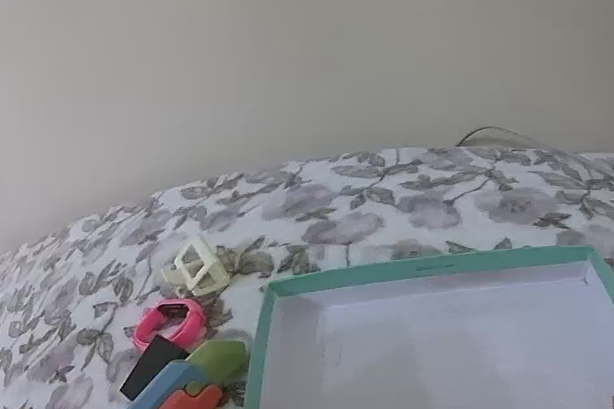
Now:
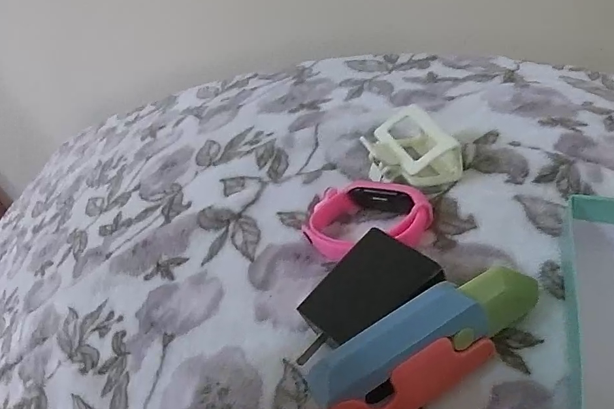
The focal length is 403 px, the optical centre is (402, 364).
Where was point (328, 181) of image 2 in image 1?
[149, 301]
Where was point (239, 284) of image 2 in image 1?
[101, 380]
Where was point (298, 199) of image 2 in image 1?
[134, 317]
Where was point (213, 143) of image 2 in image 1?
[90, 275]
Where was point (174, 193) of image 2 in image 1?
[65, 317]
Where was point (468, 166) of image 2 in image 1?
[235, 272]
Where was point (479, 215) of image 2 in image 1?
[234, 308]
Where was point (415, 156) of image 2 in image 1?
[193, 275]
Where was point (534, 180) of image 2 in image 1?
[277, 271]
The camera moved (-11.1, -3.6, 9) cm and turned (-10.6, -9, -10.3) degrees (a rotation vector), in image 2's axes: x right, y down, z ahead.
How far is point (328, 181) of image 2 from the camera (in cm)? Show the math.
In image 1: (149, 301)
Lens distortion: too large to triangulate
Estimated depth: about 23.0 cm
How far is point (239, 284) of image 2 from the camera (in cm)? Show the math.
In image 1: (101, 380)
Lens distortion: too large to triangulate
Estimated depth: about 20.7 cm
